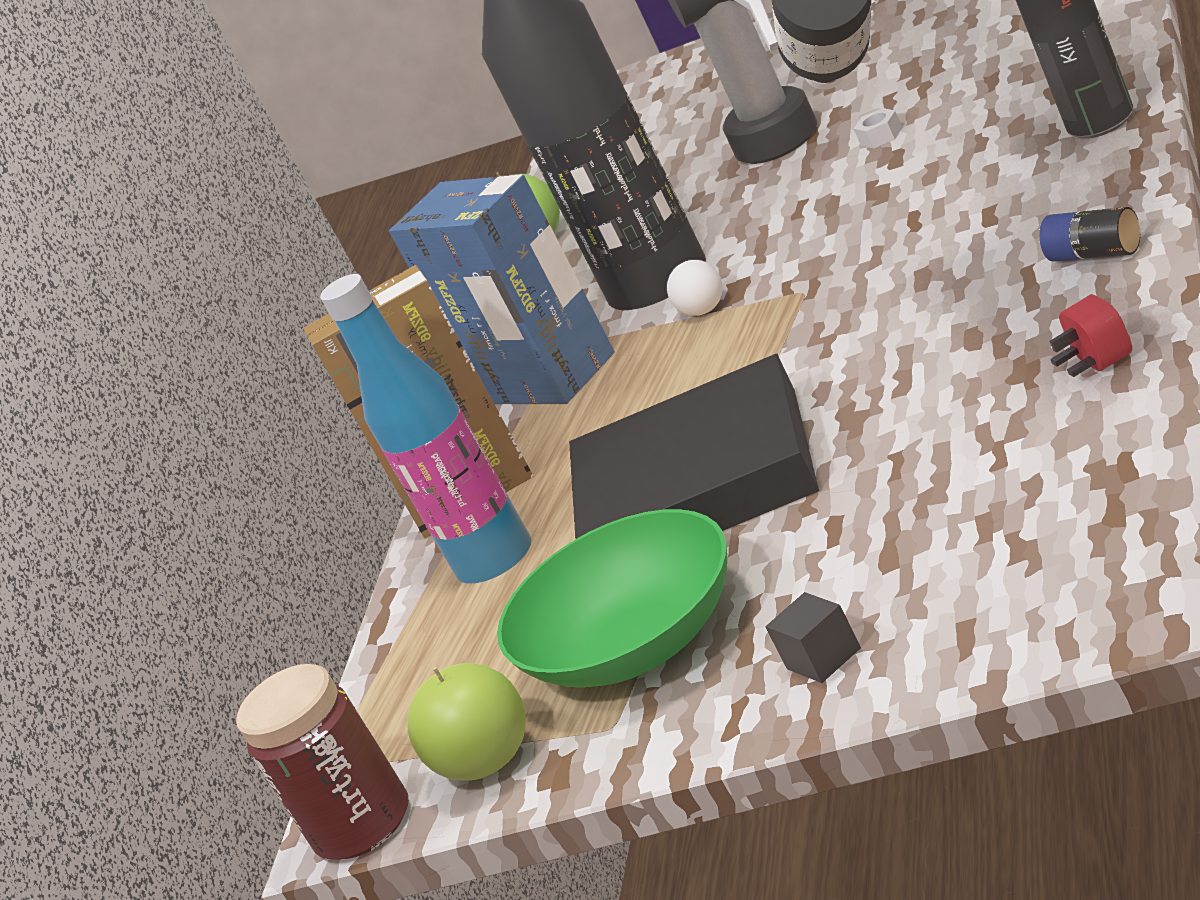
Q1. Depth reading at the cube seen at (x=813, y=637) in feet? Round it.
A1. 5 ft

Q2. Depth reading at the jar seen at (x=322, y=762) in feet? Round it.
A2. 5 ft

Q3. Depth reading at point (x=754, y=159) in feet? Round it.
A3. 7 ft

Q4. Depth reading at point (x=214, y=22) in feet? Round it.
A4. 8 ft

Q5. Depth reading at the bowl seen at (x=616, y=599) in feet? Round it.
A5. 5 ft

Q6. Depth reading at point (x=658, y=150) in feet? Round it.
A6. 7 ft

